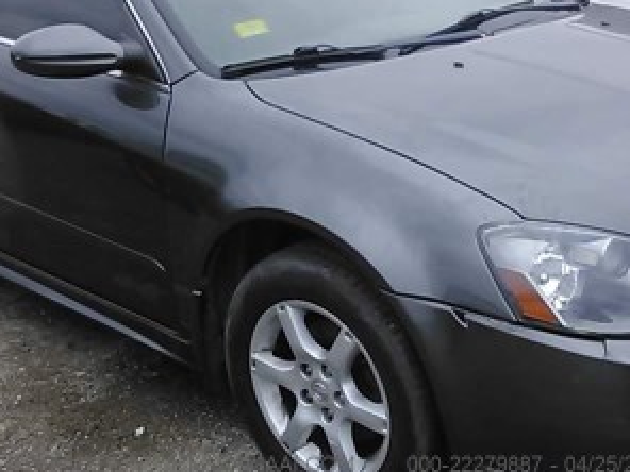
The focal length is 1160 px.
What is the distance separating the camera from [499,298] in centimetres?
241

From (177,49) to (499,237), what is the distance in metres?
1.16

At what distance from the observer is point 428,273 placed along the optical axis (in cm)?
250

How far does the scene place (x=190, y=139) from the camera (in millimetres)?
3039

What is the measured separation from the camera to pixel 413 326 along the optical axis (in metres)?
2.53

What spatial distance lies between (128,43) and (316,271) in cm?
94

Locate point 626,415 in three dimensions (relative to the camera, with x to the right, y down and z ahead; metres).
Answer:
(0.63, 0.37, 2.34)

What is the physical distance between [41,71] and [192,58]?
16.1 inches

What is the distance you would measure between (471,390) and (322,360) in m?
0.46

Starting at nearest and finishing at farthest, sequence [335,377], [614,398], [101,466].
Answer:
[614,398] → [335,377] → [101,466]

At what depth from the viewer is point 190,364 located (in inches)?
130

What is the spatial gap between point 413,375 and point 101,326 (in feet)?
5.16

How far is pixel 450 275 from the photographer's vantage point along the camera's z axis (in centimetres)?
247

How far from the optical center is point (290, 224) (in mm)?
2815

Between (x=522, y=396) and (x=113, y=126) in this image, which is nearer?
(x=522, y=396)

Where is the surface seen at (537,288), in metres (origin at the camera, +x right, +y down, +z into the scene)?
(0.46, 0.11, 2.40)

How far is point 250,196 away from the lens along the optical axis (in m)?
2.86

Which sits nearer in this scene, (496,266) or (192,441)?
(496,266)

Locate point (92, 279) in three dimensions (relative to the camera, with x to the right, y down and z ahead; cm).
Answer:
(-66, 13, 353)

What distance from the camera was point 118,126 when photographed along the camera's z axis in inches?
128

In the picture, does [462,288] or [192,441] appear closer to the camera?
[462,288]

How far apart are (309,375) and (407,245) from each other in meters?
0.51

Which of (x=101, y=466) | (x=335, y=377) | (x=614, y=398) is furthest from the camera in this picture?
(x=101, y=466)
